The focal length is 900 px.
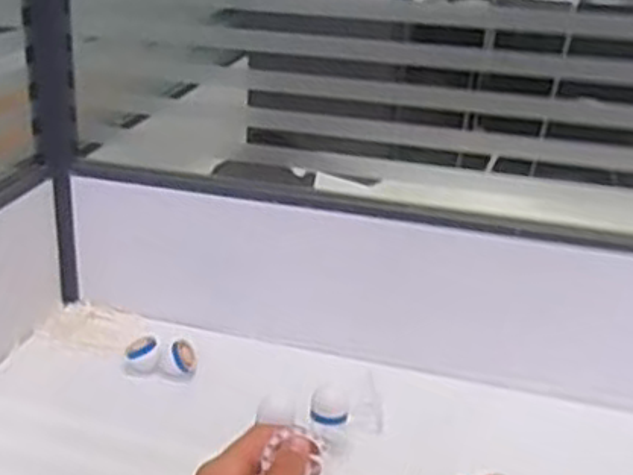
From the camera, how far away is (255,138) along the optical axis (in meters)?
0.958

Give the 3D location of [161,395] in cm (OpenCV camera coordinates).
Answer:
(-12.4, 12.6, 71.2)

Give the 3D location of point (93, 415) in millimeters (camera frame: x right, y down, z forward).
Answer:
(-177, 141, 700)

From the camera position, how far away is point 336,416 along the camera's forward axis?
2.073 feet

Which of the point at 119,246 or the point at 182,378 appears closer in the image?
the point at 182,378

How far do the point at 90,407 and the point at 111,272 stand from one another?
157mm

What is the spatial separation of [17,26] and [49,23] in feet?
0.094

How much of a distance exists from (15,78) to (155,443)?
12.38 inches

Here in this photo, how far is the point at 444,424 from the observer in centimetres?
72.6

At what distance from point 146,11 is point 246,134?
0.545ft

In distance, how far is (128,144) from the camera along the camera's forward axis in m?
0.899

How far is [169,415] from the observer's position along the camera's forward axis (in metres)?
0.707

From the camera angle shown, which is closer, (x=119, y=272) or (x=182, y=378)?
(x=182, y=378)

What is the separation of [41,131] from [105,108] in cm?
14.4

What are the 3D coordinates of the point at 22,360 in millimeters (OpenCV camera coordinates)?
(-245, 102, 731)

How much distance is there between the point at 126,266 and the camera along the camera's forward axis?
82.1 cm

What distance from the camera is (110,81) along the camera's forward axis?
87.6 centimetres

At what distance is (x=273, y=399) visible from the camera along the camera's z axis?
0.618 metres

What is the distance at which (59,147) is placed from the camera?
76.6cm

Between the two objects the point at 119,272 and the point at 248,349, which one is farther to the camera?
the point at 119,272

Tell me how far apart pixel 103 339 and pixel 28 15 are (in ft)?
0.900
